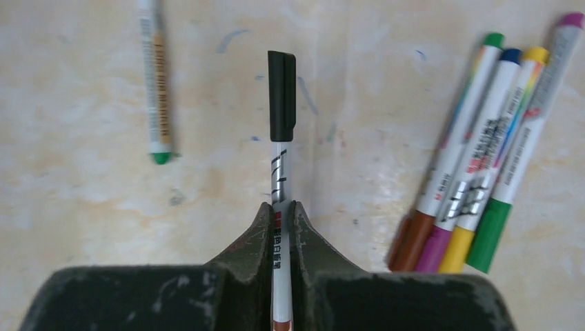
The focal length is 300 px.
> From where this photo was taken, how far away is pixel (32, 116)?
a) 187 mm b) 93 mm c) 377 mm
a) 187 mm
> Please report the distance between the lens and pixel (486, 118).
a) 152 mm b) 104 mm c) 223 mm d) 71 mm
a) 152 mm
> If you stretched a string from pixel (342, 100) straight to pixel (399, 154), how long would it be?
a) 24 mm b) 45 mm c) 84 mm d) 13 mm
b) 45 mm
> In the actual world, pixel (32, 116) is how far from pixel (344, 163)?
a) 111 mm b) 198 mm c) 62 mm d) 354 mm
b) 198 mm
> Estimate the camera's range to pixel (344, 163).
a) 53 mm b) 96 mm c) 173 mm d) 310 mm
c) 173 mm
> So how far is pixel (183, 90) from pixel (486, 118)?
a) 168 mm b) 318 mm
a) 168 mm
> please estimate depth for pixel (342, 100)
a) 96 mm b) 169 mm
b) 169 mm
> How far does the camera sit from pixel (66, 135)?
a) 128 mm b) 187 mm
b) 187 mm
